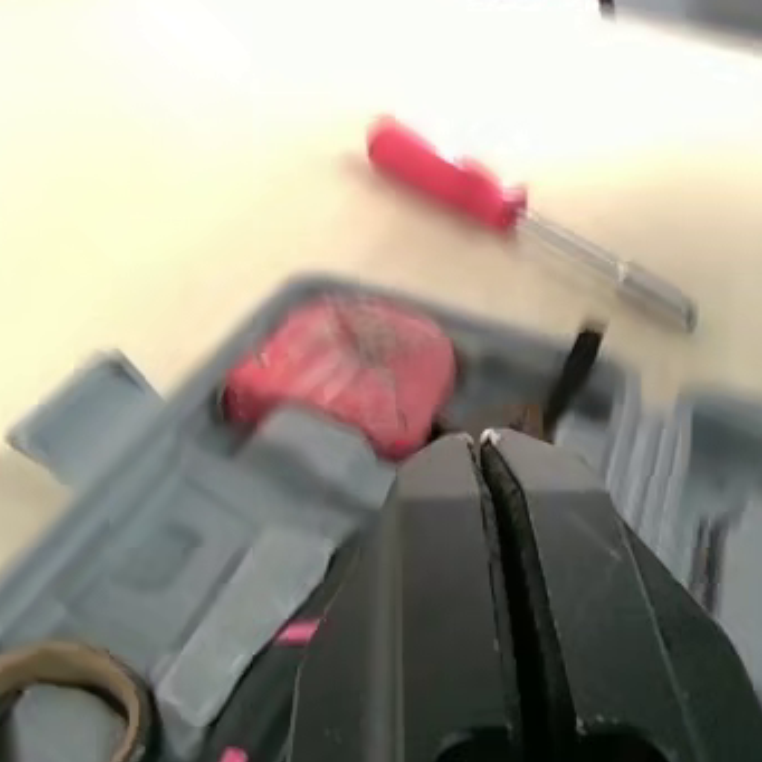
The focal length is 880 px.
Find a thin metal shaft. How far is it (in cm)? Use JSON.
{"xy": [635, 284], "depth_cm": 33.4}
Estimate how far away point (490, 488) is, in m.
0.081
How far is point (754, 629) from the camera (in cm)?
19.8
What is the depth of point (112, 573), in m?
0.200
